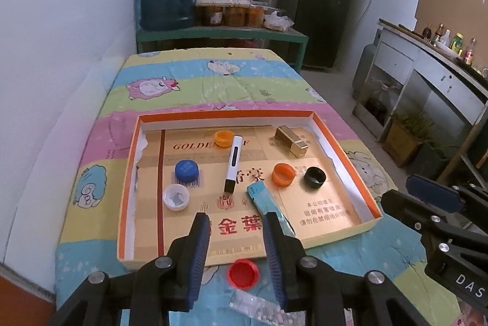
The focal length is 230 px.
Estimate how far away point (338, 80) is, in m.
1.986
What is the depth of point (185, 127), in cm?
35.3
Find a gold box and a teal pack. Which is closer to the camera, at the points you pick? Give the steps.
Gold box: at (291, 142), depth: about 33.5 cm
Teal pack: at (265, 202), depth: about 25.6 cm
Compare the depths: 25.6 < 33.5
Answer: teal pack
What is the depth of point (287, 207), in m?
0.270
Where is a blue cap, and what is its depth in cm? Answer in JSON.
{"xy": [186, 169], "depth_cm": 27.1}
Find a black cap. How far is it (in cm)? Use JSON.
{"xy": [315, 176], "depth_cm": 30.1}
